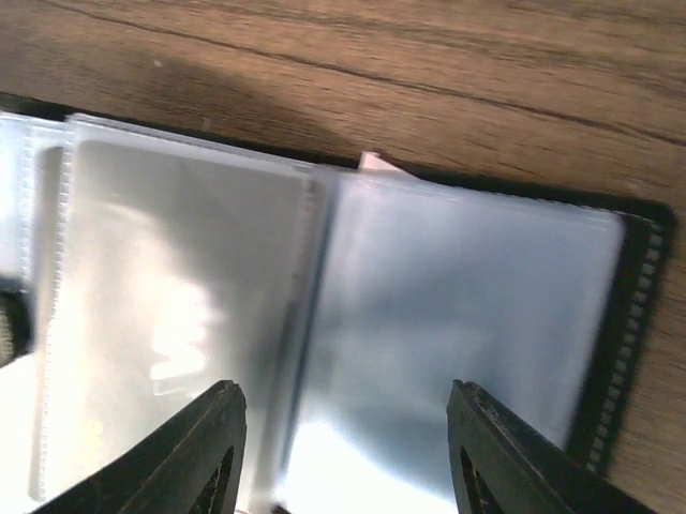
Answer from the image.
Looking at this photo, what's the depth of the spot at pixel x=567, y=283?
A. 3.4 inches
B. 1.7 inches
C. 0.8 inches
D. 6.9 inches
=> A
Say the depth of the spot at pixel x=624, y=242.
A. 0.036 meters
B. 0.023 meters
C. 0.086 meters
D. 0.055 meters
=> C
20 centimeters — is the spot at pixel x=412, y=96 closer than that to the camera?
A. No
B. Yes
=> B
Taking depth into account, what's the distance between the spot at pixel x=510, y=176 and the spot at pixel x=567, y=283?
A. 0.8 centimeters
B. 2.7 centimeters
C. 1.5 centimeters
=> B
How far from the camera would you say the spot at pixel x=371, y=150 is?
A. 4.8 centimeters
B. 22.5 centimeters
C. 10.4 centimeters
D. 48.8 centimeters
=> C
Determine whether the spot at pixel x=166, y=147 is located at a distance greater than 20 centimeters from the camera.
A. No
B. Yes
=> A
